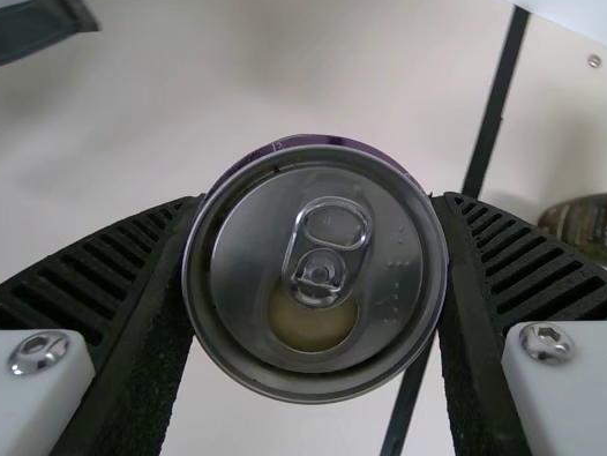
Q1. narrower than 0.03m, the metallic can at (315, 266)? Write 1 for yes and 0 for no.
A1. 0

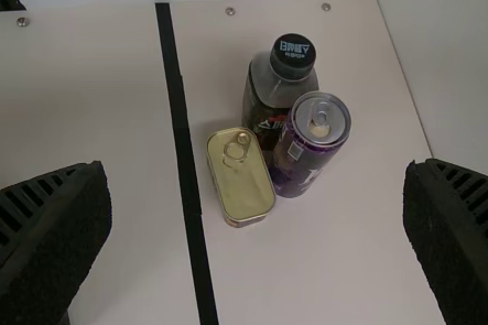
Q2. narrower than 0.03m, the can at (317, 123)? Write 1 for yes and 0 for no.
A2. 0

